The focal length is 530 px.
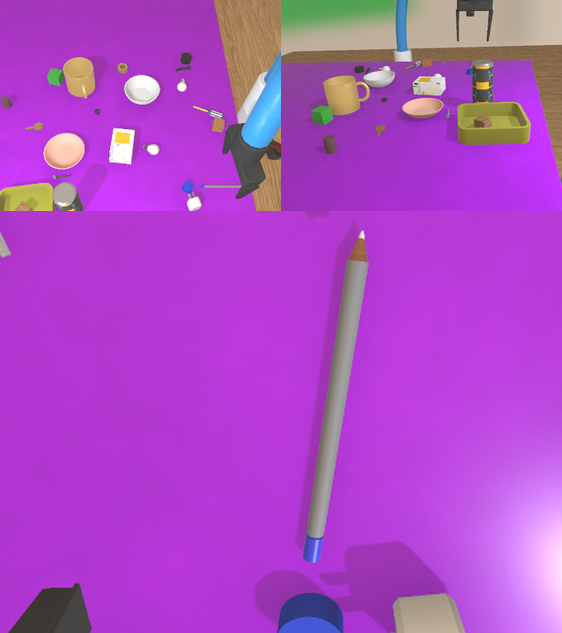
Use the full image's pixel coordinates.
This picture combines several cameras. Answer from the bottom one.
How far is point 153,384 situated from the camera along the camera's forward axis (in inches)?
7.92

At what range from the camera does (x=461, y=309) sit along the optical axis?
0.597 feet

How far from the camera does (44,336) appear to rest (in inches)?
7.83

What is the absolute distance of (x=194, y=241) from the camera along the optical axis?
18.3 cm

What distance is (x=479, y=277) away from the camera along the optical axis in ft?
0.58

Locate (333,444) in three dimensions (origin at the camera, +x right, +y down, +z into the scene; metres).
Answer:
(0.019, 0.009, 0.195)

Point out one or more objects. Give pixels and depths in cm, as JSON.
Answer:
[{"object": "pen", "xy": [335, 396], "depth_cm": 18.9}, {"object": "cap", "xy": [309, 632], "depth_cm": 21.3}]

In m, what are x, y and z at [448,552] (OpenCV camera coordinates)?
(0.069, 0.053, 0.213)

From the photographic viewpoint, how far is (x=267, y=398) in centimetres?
19.9

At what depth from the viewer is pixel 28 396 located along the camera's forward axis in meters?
0.21

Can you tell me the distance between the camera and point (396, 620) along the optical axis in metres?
0.21
